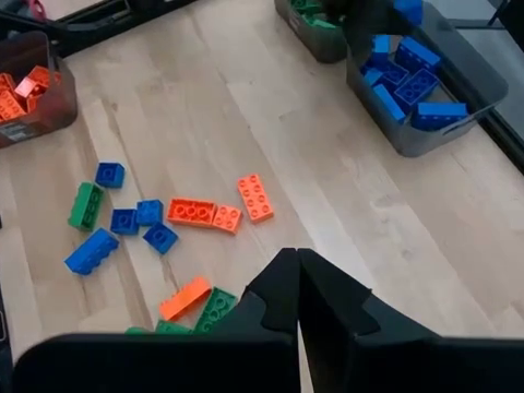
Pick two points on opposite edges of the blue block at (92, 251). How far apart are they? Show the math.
Physical span: about 6.5 cm
Endpoints: (72, 271), (110, 235)
Span in pixels = sqrt((110 - 72)^2 + (271 - 235)^2) = 52 px
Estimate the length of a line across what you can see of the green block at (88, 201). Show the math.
Physical span: about 6.7 cm
Endpoints: (79, 229), (94, 184)
Span in pixels = sqrt((94 - 79)^2 + (229 - 184)^2) = 47 px
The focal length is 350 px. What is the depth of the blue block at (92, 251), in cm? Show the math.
Depth = focal length * physical span / span in pixels = 350 * 6.5 / 52 = 43.8 cm
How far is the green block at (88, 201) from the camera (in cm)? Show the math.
Depth = focal length * physical span / span in pixels = 350 * 6.7 / 47 = 49.9 cm
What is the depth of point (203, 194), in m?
0.516
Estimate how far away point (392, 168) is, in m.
0.504
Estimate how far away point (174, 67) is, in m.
0.612
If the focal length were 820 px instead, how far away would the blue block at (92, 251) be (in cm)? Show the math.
Depth = focal length * physical span / span in pixels = 820 * 6.5 / 52 = 102.5 cm
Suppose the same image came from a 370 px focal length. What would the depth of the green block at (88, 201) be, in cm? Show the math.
Depth = focal length * physical span / span in pixels = 370 * 6.7 / 47 = 52.7 cm
